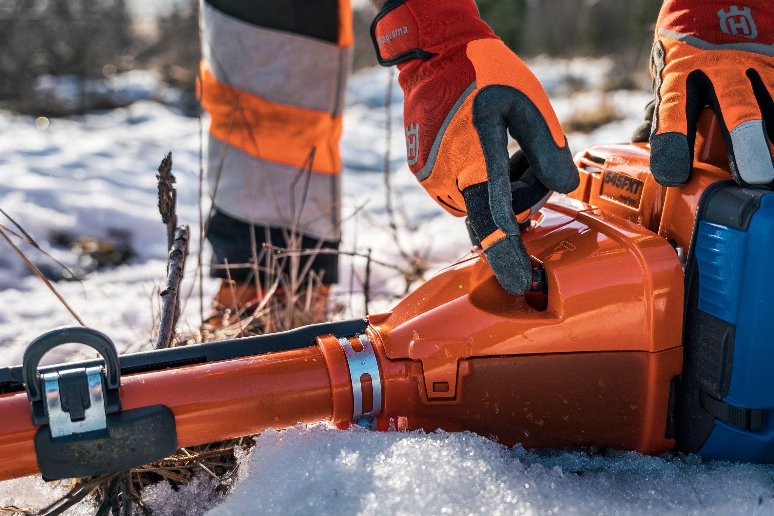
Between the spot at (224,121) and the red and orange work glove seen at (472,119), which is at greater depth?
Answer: the spot at (224,121)
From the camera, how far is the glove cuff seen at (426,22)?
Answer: 0.629m
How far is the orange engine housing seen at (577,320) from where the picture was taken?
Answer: 0.562m
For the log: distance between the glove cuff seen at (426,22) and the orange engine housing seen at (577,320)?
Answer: 0.251m
